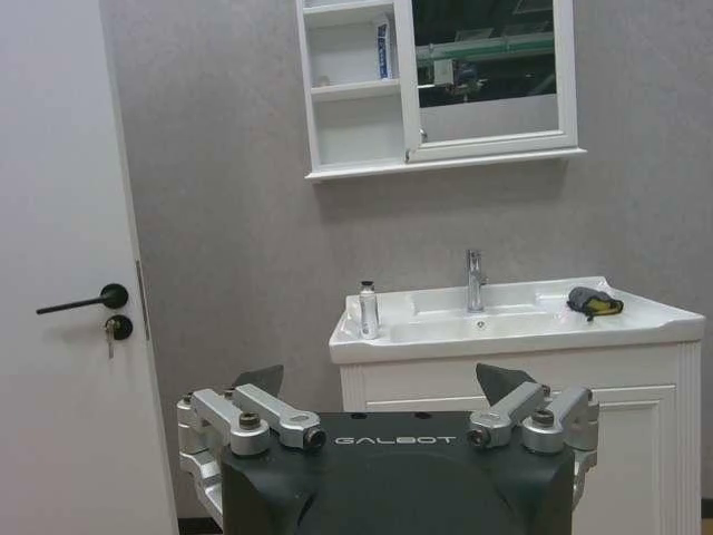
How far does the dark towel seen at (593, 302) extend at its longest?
around 0.14 m
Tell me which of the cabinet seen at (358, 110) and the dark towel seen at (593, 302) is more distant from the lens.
the cabinet
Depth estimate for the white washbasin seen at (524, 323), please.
around 1.25 m
